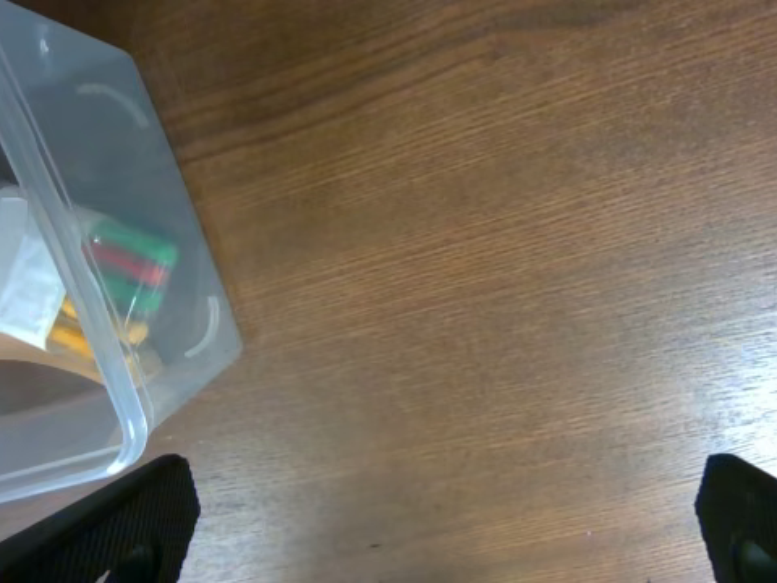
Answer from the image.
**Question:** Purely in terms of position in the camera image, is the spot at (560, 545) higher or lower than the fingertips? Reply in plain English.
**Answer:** In the camera image, the spot at (560, 545) appears lower than the fingertips.

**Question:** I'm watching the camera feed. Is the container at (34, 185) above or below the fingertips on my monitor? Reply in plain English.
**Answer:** In the shot, the container at (34, 185) is above the fingertips.

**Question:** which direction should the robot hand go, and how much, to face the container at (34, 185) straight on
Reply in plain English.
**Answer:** That's 13.4 cm to the left and 3.1 cm up.

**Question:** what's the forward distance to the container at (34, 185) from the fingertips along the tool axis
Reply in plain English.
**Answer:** Around 9.8 cm forward.

